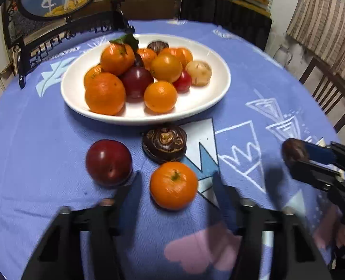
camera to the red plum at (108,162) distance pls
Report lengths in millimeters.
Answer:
100 millimeters
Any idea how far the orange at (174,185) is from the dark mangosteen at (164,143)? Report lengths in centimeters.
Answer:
4.2 centimeters
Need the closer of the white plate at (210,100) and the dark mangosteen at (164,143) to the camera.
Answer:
the dark mangosteen
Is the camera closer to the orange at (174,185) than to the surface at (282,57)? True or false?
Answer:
true
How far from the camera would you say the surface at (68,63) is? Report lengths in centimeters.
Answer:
25.2 centimeters
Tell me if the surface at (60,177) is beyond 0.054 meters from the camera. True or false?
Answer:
true
